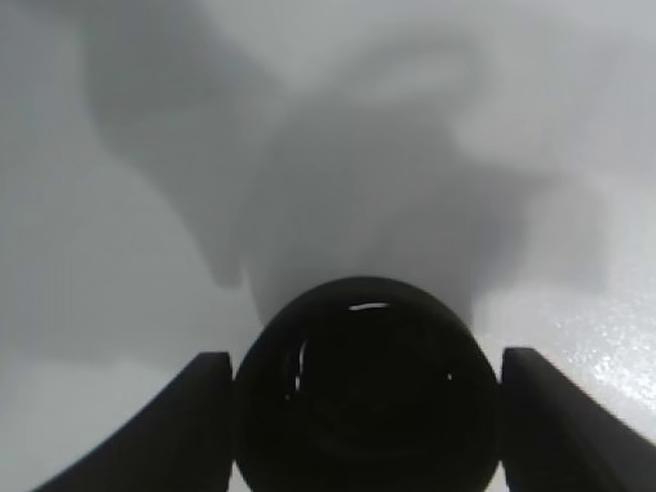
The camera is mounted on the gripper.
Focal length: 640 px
how far between the cup at 364,413 and point 171,279
(in millimetres)
57 millimetres

Estimate the true distance between point 97,433 and point 63,428. (in millimetres)
9 millimetres

Please report the distance between the lens and the cup at 364,413. (in millimetres)
148 millimetres

Tell me how far it is between point 58,276 and point 390,240. (in millimetres)
82 millimetres

Less than 69 millimetres between the lens and point 63,428?
No

Tell me how far into the scene point 424,34 sits, measured from the camera. (in millimetres)
144 millimetres

Estimate how far from the lens point 97,433 is. (in millimetres)
171 millimetres

